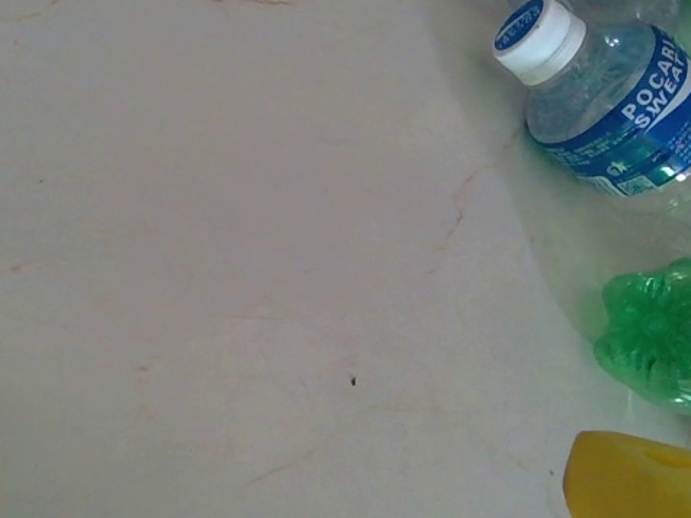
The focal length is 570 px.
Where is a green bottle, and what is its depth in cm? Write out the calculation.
Pixel: (666, 342)
Edge pixels: (664, 268), (664, 405)
Size in pixels = 405 − 268 = 137 px
Physical size ≈ 5.3 cm
Distance = focal length × physical size / size in pixels = 570 × 5.3 / 137 = 22.1 cm
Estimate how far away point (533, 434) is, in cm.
22.0
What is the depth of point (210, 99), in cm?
19.0
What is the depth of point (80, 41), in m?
0.174
